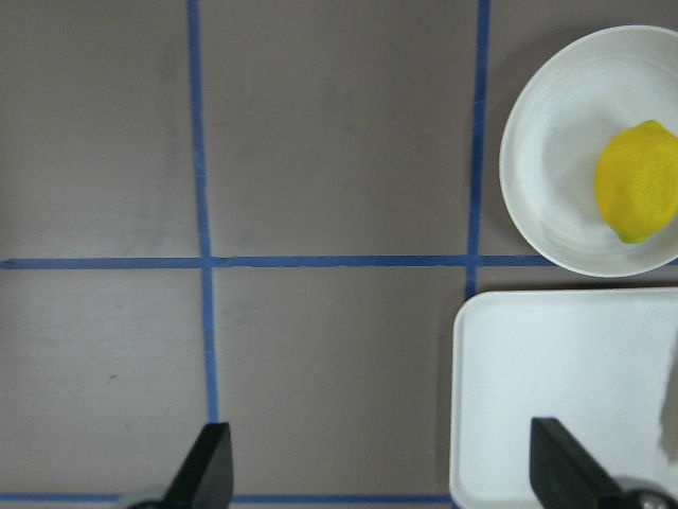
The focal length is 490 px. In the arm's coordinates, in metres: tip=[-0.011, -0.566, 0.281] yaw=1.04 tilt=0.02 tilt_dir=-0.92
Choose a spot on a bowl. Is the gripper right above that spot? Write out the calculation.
Bowl: at (610, 82)
Going straight down, the gripper lands at: (357, 277)
Offset right in the picture ≈ 0.213 m
Offset up in the picture ≈ 0.162 m
Picture right, in the arm's axes = (cos(yaw), sin(yaw)) = (cos(1.04), sin(1.04)) = (0.506, 0.862)
Picture up, in the arm's axes = (-sin(yaw), cos(yaw)) = (-0.862, 0.506)
Move = offset right × picture right + offset up × picture up = 0.213 × (0.506, 0.862) + 0.162 × (-0.862, 0.506) = (-0.032, 0.266) m
Target = tip + move = (-0.011, -0.566) + (-0.032, 0.266) = (-0.043, -0.300) m
Distance to move = √((-0.032)² + 0.266²) = 0.268 m
Lined up (within 0.02 m)? 0.268 ≥ 0.02, so no
